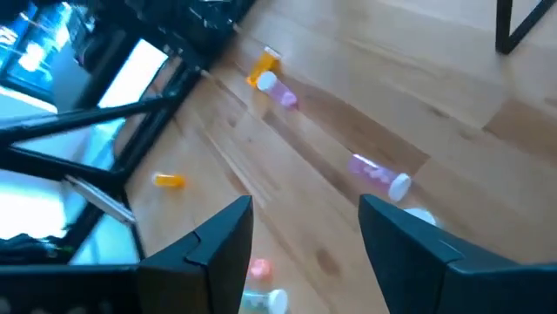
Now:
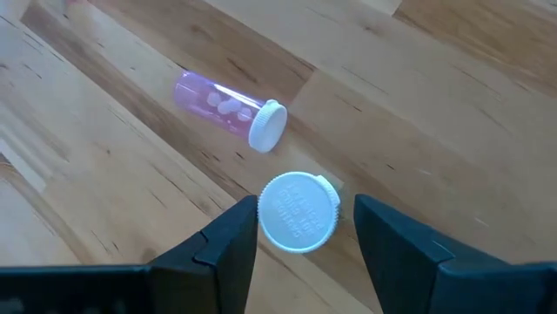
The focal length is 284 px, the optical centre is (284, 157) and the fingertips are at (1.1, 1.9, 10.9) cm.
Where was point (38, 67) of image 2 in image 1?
[269, 143]
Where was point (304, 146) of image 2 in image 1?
[420, 200]
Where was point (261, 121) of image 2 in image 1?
[396, 184]
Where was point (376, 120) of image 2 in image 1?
[466, 189]
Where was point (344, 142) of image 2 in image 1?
[445, 200]
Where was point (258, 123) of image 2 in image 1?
[394, 185]
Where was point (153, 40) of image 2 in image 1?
[334, 134]
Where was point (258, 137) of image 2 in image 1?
[393, 193]
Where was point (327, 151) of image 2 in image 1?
[434, 204]
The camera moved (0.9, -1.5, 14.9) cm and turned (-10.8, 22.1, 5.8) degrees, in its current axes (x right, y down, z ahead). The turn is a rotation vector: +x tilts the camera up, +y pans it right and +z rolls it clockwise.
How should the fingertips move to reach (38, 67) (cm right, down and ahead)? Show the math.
Same point in image 1: (269, 143)
Lens distortion: small
Corrected for the turn = (269, 143) rotated by (10.8, -22.1, -5.8) degrees = (144, 91)
Shift in x = 144 - 38 = 106 px
Pixels from centre = 144 - 284 = -140 px
Depth = (focal length · move right - pixels from centre · move ahead) / shift = (284 · 0.9 - (-140) · 14.9) / 106 = (255.6 - (-2086)) / 106 = 2341.6 / 106 = 22.1 cm
Right of the camera ≈ -19.5 cm
Down from the camera ≈ -7.1 cm
Offset = (right, down, depth) - fingertips = (-19.5, -7.1, 22.1) - (1.1, 1.9, 10.9) = (-20.6, -9.0, 11.2) cm
Between the fingers? no
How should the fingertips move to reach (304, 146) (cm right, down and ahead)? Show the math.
Same point in image 1: (420, 200)
Lens distortion: small
Corrected for the turn = (420, 200) rotated by (10.8, -22.1, -5.8) degrees = (301, 137)
Shift in y = 137 - 146 = -9 px, too small to triangulate
Depth ≈ 15.8 cm
Right of the camera = (x - centre x) · depth / focal length = (304 - 284) · 15.8 / 284 = 1.1 cm
Down from the camera = (y - centre y) · depth / focal length = (146 - 157) · 15.8 / 284 = -0.6 cm
Offset = (right, down, depth) - fingertips = (1.1, -0.6, 15.8) - (1.1, 1.9, 10.9) = (0.0, -2.5, 4.9) cm
Between the fingers? no
